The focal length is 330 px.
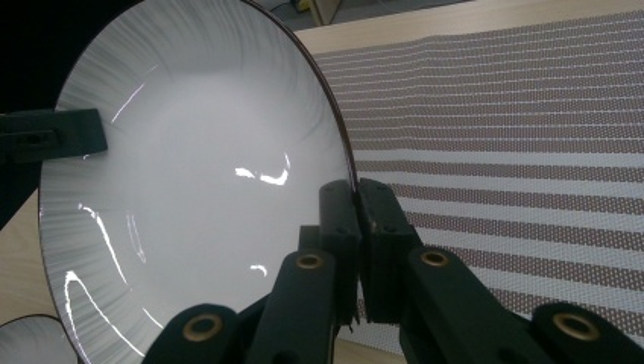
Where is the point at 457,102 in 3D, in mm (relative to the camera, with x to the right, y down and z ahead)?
(119, -69, 286)

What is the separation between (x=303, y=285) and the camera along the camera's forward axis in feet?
0.20

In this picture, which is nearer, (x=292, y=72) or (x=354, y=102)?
(x=292, y=72)

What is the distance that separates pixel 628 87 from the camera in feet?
0.79

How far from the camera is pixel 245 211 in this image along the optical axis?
165mm

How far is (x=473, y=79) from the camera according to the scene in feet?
0.97

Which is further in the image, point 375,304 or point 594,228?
point 594,228

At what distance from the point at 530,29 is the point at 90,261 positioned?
0.40 meters

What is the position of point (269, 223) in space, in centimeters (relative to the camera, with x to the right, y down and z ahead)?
(-2.5, 2.0, 15.9)

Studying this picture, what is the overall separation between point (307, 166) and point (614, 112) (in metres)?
0.23

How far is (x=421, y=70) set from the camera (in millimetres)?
325

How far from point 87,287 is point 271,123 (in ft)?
0.44

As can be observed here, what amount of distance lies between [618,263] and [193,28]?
253 millimetres

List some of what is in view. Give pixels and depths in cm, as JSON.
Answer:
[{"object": "plate", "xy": [189, 188], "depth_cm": 17.6}]

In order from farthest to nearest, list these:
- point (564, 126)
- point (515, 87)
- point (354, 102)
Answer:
point (354, 102)
point (515, 87)
point (564, 126)

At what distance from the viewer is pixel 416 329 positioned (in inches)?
2.65

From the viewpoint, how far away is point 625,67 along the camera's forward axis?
9.84 inches

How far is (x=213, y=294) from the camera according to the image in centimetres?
16.9
